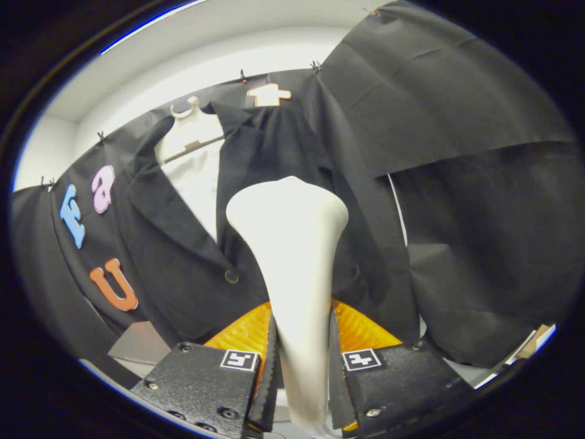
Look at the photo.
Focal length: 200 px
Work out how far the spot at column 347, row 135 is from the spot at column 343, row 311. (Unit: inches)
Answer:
roughly 35.4 in
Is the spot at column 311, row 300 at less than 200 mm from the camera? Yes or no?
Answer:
yes
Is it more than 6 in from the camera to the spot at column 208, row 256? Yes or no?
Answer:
yes
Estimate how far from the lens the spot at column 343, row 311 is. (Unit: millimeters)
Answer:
roughly 111 mm
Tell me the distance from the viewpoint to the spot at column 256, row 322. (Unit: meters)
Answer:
roughly 0.102 m
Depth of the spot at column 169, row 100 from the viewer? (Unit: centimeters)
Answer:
roughly 61.2 cm
